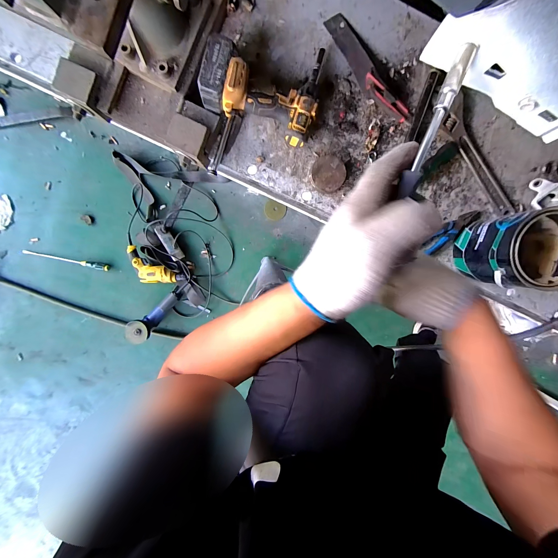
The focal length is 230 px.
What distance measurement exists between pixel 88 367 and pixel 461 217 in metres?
1.60

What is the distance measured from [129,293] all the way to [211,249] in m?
0.47

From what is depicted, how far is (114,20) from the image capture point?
318 millimetres

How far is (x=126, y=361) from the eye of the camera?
47.69 inches

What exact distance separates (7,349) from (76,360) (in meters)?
0.36

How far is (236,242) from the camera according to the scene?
1112 millimetres

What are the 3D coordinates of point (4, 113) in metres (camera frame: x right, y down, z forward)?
(-1.190, -0.719, 1.015)

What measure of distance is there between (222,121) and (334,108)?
0.26m

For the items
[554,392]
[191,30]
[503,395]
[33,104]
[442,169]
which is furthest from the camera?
[554,392]

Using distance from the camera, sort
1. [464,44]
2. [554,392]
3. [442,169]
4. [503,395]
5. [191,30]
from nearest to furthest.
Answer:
[464,44] < [503,395] < [191,30] < [442,169] < [554,392]

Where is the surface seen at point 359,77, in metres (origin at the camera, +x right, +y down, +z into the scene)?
(0.184, -0.462, 0.538)

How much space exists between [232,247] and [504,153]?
95.1 cm

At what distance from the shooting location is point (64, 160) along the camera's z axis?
104.4 cm

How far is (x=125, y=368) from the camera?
48.14 inches

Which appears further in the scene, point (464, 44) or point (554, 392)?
point (554, 392)

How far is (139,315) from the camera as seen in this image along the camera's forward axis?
3.970ft

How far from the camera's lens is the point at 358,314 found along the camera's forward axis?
3.726 feet

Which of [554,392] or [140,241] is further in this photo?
[554,392]

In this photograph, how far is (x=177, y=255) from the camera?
106.3 cm

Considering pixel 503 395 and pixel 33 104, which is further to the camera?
pixel 33 104

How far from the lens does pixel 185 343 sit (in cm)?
31.2

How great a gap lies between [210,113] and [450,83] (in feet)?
1.60

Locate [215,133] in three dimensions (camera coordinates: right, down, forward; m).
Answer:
(-0.147, -0.339, 0.548)
